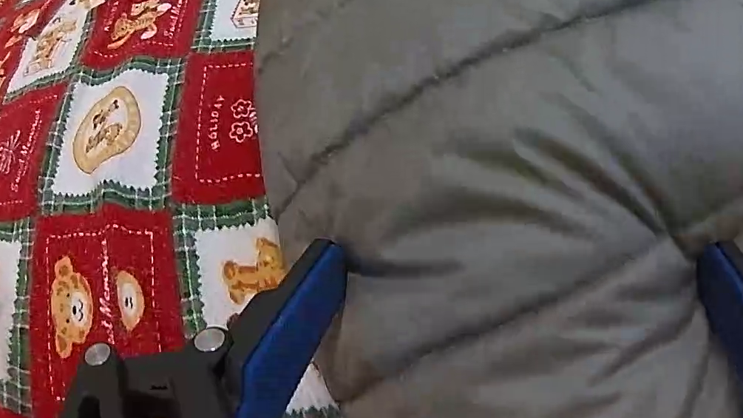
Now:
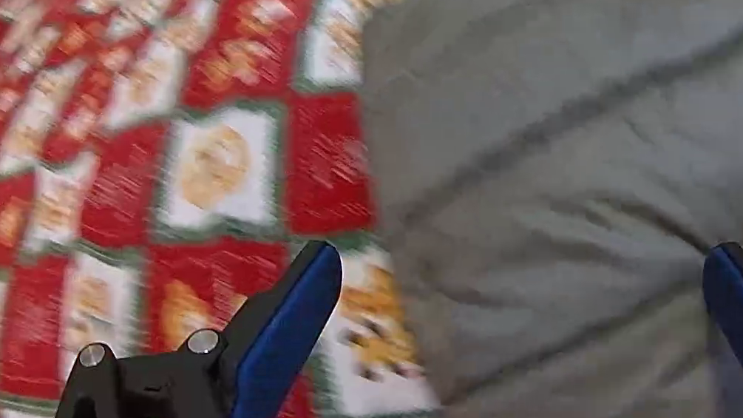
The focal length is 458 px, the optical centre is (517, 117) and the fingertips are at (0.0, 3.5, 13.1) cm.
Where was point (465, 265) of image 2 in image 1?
[370, 229]
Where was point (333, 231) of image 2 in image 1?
[224, 199]
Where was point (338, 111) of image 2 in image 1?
[238, 68]
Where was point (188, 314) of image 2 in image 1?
[73, 294]
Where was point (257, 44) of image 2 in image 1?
[163, 2]
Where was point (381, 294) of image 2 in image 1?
[266, 268]
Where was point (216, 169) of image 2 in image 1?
[108, 132]
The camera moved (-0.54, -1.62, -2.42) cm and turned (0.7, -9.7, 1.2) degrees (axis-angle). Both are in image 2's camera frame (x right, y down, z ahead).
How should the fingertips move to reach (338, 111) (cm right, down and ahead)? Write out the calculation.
In image 1: (238, 68)
Lens distortion: too large to triangulate
Estimated depth ≈ 25.2 cm
Right of the camera ≈ -10.4 cm
Down from the camera ≈ -0.3 cm
Offset = (right, down, depth) - fingertips = (-10.4, -0.3, 25.2) - (0.0, 3.5, 13.1) = (-10.4, -3.8, 12.1) cm
Between the fingers? no
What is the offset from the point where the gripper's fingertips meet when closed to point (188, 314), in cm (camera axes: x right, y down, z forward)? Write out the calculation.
In image 1: (73, 294)
Lens distortion: too large to triangulate
Estimated depth ≈ 15.9 cm
Right of the camera ≈ -15.5 cm
Down from the camera ≈ 9.3 cm
Offset = (right, down, depth) - fingertips = (-15.5, 9.3, 15.9) - (0.0, 3.5, 13.1) = (-15.5, 5.8, 2.8) cm
Between the fingers? no
